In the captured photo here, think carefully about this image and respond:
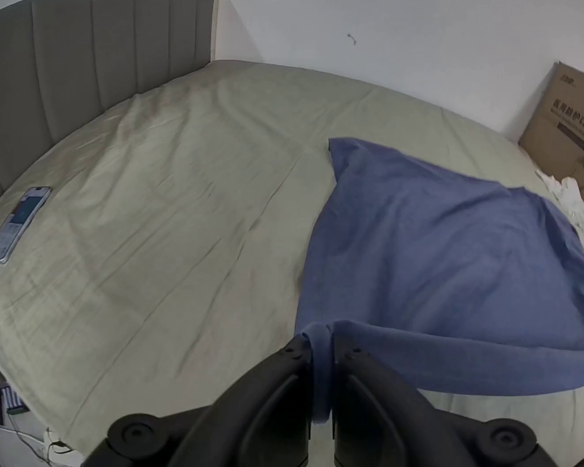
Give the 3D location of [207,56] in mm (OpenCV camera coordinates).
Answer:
(-384, -744, 867)

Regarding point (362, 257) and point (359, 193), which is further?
point (359, 193)

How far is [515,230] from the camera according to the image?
0.974ft

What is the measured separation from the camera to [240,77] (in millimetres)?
710

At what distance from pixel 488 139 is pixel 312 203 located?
0.84 meters

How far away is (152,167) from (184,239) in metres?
0.16

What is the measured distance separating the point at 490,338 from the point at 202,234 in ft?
1.05

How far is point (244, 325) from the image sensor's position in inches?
7.97

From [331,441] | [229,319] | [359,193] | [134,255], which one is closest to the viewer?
[331,441]

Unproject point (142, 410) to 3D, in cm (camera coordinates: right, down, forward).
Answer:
(-12.0, 13.4, 14.1)

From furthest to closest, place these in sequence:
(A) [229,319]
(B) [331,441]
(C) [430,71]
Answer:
(C) [430,71]
(A) [229,319]
(B) [331,441]

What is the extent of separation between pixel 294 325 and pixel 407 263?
0.432ft

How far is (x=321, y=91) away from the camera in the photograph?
26.43 inches

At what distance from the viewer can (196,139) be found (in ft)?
1.31

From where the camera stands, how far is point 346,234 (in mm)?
267

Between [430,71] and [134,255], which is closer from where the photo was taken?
[134,255]

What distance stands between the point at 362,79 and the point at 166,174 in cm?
92.8

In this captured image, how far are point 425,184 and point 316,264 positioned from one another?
0.23 meters

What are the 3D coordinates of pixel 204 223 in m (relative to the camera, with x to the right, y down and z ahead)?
(-0.099, -0.011, 0.275)

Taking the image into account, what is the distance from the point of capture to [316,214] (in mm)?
302

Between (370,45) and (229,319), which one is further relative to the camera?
(370,45)

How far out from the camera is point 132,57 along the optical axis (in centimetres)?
50.1

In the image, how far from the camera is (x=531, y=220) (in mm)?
320
